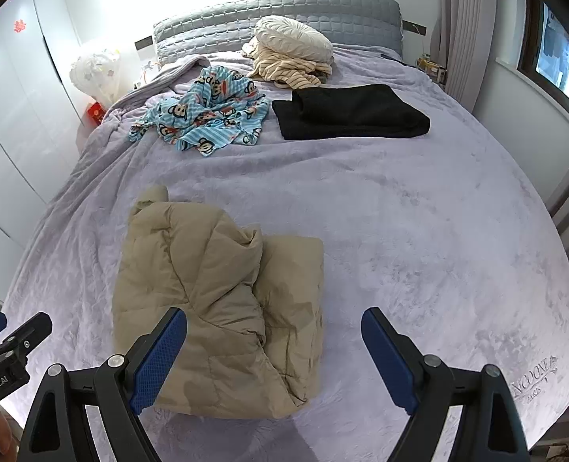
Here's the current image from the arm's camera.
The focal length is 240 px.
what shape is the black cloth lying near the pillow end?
it's roughly a long rectangle.
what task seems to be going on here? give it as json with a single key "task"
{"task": "folding clothes on a bed"}
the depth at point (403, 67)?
about 39.7in
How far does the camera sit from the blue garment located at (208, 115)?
about 27.0in
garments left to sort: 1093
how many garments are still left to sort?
1093 garments
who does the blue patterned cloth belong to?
i can't tell who owns it from the photo.
